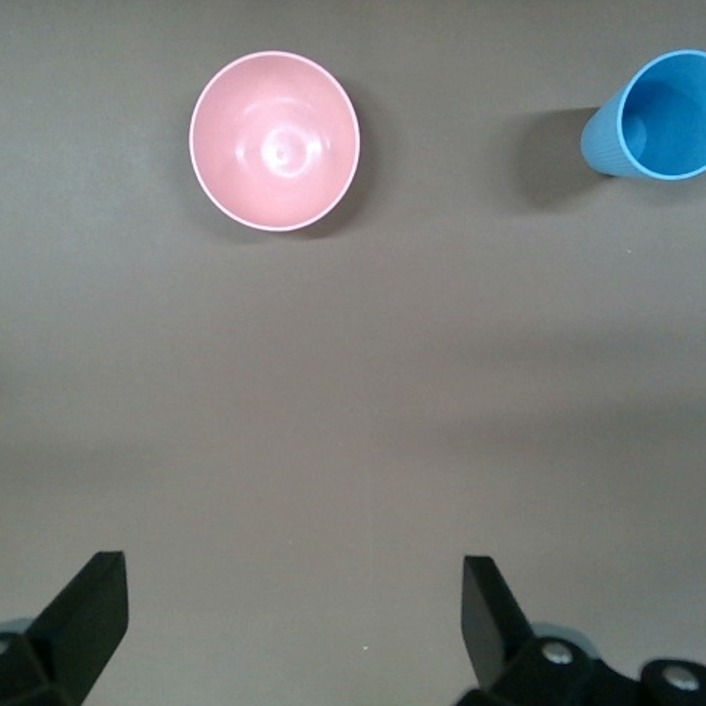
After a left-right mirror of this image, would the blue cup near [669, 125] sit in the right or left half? left
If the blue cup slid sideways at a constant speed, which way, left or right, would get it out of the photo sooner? right
